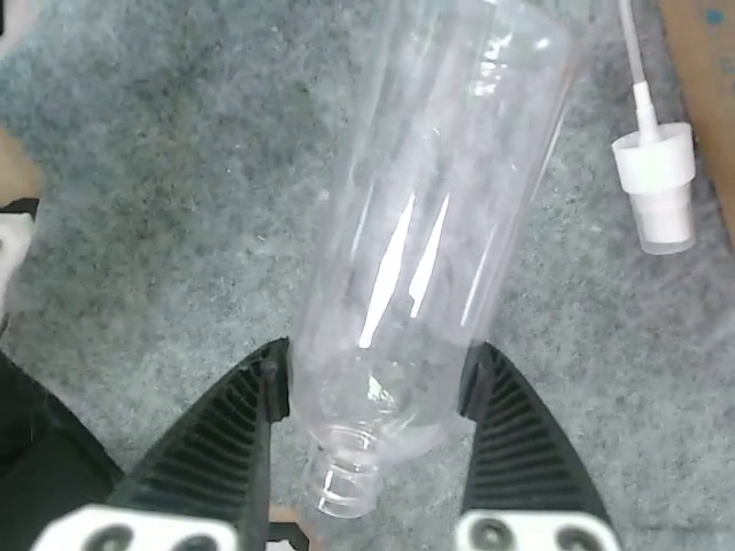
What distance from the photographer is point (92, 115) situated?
17.2cm

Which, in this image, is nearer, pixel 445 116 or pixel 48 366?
pixel 445 116

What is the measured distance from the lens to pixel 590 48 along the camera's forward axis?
0.168 metres

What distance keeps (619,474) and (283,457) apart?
149 millimetres

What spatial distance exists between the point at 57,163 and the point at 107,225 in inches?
1.00

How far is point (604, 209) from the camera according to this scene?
18.8 centimetres

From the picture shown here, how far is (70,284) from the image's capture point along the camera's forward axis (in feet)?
0.638

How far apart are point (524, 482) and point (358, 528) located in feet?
0.568

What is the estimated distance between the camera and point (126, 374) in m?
0.209

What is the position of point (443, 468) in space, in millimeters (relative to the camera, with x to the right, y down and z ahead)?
(29, 84, 228)

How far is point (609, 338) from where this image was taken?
0.207m

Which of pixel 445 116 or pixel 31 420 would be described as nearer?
pixel 445 116

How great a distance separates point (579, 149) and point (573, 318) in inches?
2.57

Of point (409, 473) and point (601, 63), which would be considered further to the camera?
point (409, 473)

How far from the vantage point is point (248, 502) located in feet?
0.280

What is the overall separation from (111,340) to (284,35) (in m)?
0.131

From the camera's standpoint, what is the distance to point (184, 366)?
208 mm

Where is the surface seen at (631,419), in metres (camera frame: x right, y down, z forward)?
(0.108, 0.061, 0.221)

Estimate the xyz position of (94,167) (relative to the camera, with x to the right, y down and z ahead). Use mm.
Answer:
(-97, -38, 178)

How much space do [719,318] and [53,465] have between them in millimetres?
272

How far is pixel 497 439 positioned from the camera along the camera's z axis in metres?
0.102
